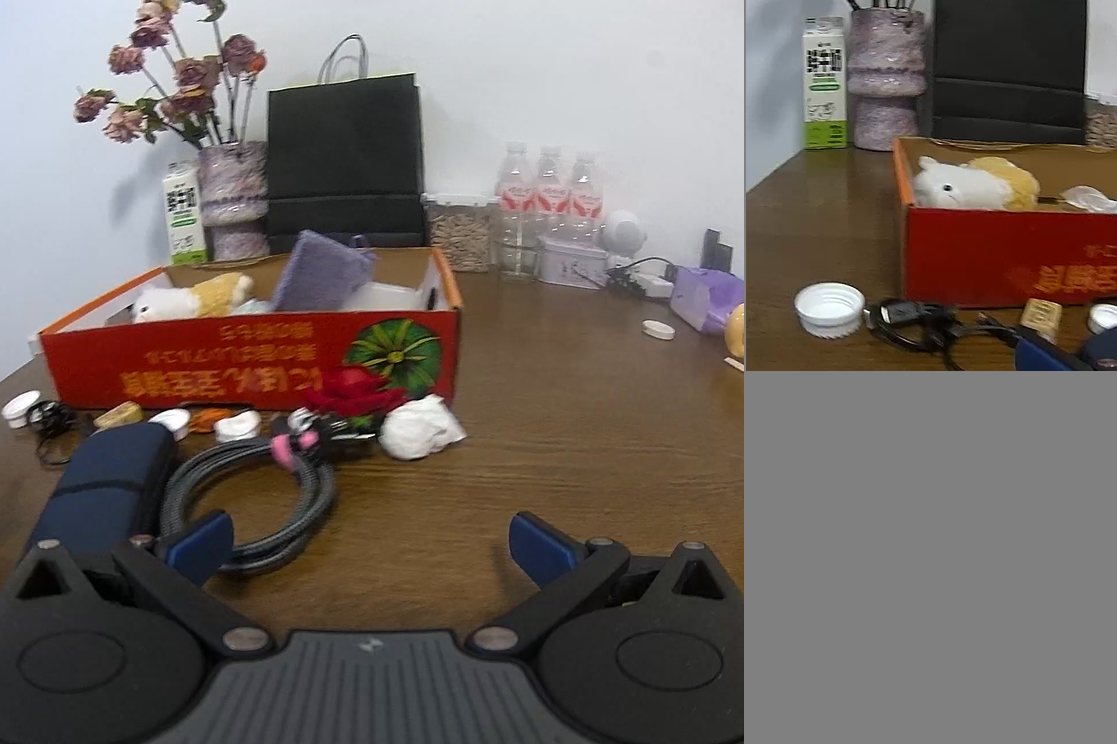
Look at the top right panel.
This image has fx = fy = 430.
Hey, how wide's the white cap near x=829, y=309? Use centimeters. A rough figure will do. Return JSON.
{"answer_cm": 4}
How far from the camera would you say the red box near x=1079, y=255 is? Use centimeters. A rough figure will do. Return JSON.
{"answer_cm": 26}
